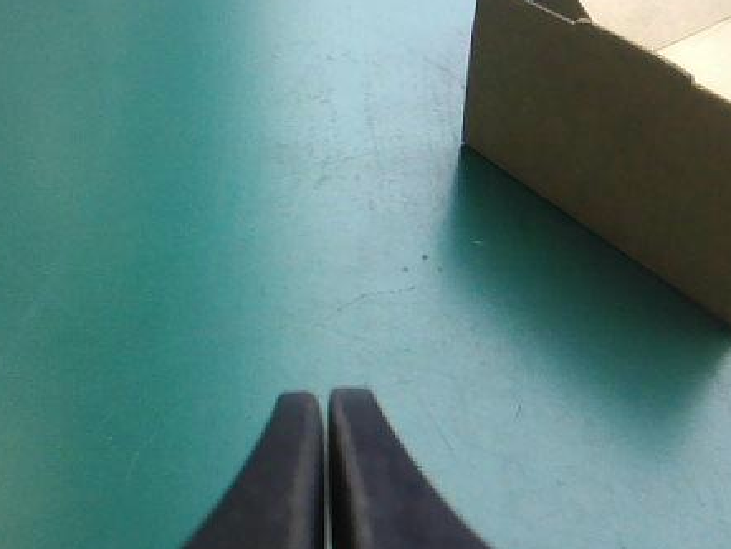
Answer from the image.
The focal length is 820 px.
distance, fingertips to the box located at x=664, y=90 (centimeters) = 27.5
